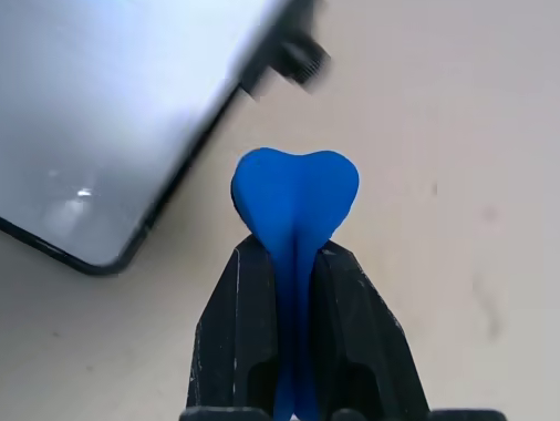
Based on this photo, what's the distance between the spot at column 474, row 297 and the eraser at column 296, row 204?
Approx. 0.150 m.
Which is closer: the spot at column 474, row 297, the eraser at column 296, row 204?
The eraser at column 296, row 204.
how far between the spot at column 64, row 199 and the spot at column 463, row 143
Approx. 0.199 m.
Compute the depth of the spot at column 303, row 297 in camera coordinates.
Approx. 0.109 m.
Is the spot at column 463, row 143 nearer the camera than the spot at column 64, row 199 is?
Nope.
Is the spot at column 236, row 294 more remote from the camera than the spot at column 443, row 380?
Nope.
